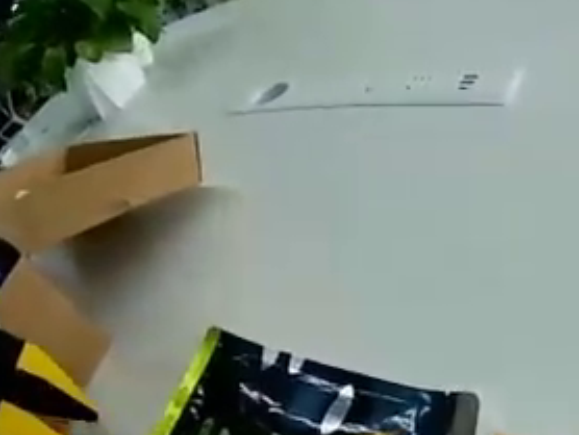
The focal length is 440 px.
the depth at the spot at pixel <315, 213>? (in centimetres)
28.1 cm.
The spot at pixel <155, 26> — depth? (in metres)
0.654 m.
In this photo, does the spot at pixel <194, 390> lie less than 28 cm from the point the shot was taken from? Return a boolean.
True
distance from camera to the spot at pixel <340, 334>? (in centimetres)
20.6 cm.
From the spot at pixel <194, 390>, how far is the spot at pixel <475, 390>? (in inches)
5.6 in.
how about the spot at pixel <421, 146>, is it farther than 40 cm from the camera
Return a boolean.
False
